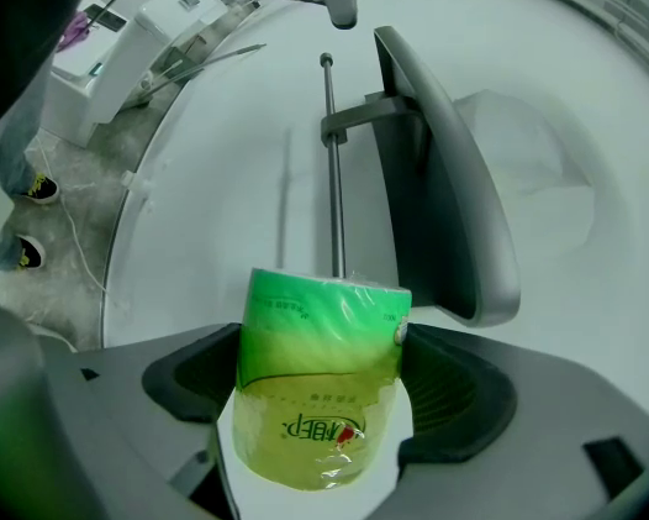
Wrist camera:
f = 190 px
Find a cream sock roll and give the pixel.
I can't find the cream sock roll in this picture.

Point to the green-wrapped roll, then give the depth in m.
[320, 329], 0.065 meters

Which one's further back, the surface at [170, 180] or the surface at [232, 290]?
the surface at [170, 180]

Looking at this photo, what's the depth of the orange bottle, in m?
I can't see the orange bottle here.

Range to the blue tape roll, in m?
There isn't a blue tape roll in this view.

